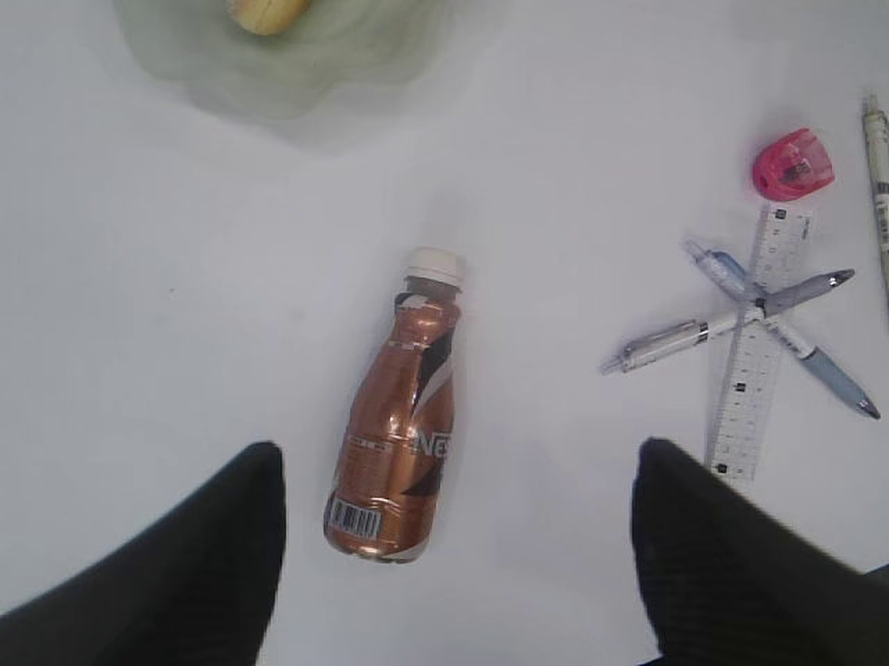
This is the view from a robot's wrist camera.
Q1. What is the remaining forward travel for the fingers to reach the coffee? Give it in metres.
A1. approximately 0.203m

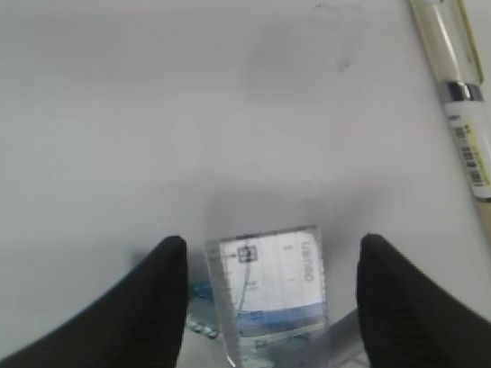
Q2. What is the remaining forward travel for the fingers to reach the beige pen at column 463, row 112? Give it in metres.
A2. approximately 0.031m

